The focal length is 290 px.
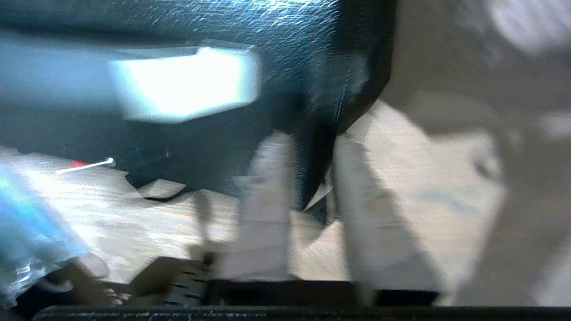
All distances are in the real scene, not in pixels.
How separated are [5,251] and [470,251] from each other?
0.787m

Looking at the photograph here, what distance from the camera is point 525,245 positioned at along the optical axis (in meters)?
0.342

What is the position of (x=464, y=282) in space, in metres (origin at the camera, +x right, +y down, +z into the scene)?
(0.256, 0.179, 0.408)

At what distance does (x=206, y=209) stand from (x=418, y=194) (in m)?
0.302

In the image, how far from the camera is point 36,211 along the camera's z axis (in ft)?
1.705

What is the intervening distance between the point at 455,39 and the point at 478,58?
0.027 meters

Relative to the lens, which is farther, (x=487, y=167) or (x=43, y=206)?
(x=43, y=206)

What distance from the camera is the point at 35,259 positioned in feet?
1.834

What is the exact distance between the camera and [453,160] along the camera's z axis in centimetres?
30.1

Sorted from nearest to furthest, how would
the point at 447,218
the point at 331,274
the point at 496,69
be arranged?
1. the point at 496,69
2. the point at 447,218
3. the point at 331,274

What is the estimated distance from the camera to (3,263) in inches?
20.97

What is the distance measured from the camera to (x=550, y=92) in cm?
24.3

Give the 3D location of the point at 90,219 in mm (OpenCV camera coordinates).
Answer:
(-370, 113, 529)

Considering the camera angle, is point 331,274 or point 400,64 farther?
point 331,274

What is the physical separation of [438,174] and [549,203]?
11.9cm

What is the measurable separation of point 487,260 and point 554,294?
10.7 cm

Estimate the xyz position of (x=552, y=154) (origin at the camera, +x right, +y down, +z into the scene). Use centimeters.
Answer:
(25.5, -0.5, 27.2)

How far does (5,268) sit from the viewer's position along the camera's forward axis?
534 mm

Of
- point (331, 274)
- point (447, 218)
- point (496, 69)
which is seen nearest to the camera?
point (496, 69)

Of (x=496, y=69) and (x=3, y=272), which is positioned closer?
(x=496, y=69)

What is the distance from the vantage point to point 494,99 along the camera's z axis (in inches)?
10.09

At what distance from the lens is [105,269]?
2.085 feet

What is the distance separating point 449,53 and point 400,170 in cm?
13.1
